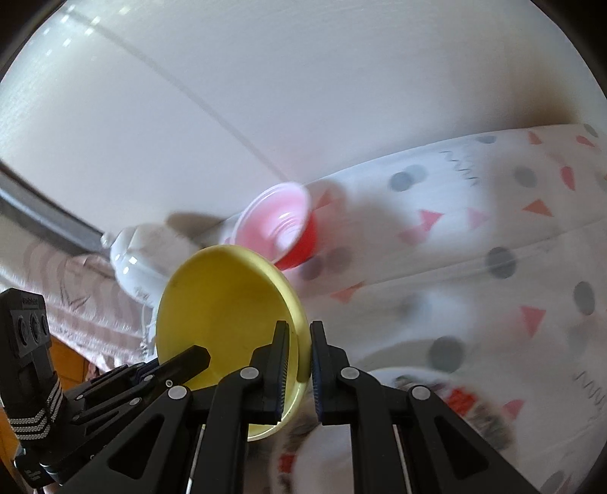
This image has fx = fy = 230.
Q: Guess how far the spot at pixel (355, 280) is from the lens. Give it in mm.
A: It's roughly 218 mm from the lens.
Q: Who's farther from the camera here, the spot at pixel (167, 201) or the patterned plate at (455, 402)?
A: That would be the spot at pixel (167, 201).
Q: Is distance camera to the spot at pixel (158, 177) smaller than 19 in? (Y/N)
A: Y.
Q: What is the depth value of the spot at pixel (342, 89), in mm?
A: Around 201 mm.
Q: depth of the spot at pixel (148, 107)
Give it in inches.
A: Looks like 7.9 in.
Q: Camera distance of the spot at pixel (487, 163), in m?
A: About 0.171 m from the camera.
